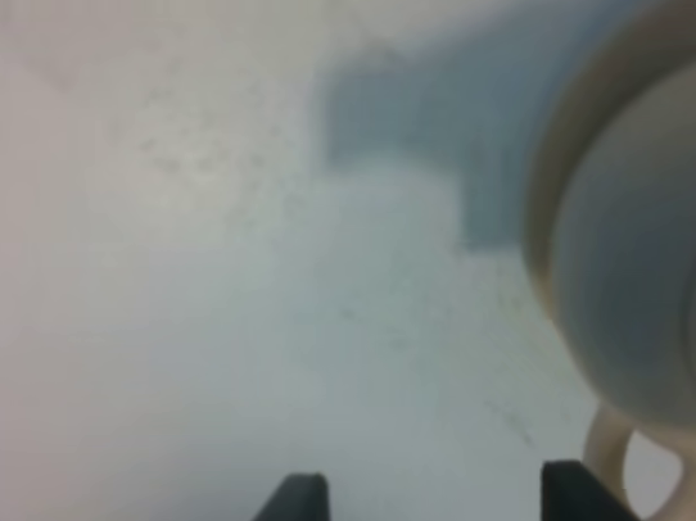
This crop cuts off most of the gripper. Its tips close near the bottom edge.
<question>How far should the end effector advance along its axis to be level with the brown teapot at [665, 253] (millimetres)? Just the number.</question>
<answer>39</answer>
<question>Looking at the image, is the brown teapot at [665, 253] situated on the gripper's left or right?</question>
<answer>right</answer>
